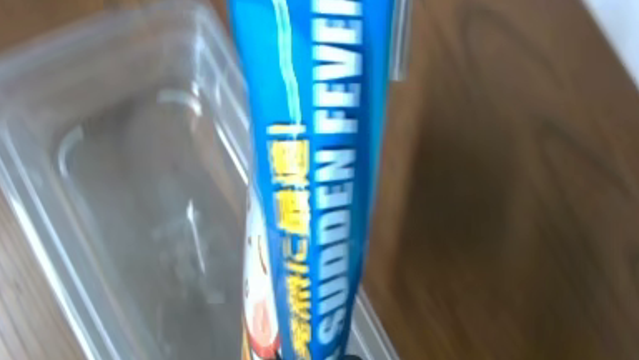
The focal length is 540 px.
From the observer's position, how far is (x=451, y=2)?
43.8 cm

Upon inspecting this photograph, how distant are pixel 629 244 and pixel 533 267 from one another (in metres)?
0.09

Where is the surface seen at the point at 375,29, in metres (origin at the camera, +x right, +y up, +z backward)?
(0.007, 0.019, -0.069)

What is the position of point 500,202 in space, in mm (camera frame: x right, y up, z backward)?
(140, -18, -420)

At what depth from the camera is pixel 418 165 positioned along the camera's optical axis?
0.41 meters

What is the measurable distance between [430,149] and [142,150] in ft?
0.69

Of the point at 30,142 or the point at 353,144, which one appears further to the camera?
the point at 30,142

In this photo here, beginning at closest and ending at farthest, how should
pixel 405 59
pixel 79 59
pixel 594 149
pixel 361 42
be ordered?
pixel 361 42, pixel 79 59, pixel 405 59, pixel 594 149

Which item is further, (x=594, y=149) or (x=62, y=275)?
(x=594, y=149)

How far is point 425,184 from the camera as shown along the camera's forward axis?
16.04 inches

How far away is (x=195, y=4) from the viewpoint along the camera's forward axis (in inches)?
15.35

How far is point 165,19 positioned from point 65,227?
159 millimetres

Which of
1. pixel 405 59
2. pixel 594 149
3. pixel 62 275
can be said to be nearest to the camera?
pixel 62 275

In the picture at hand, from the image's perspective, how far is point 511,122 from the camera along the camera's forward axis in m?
0.43

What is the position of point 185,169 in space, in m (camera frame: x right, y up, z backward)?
(-0.092, 0.007, -0.369)

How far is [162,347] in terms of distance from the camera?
34.7cm

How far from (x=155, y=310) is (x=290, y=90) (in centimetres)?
31.5

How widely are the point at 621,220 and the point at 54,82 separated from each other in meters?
0.45

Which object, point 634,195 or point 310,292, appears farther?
point 634,195

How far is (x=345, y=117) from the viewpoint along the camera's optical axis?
70 millimetres

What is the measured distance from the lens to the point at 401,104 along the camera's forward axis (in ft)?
1.36

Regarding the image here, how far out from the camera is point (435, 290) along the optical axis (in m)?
0.40

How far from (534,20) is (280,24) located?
17.43 inches
